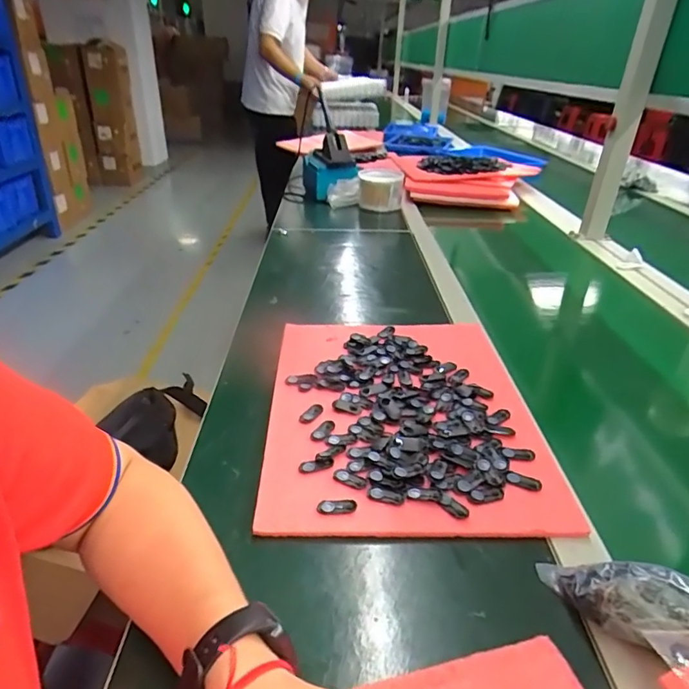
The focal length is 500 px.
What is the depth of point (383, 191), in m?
1.19
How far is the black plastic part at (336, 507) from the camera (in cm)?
40.5
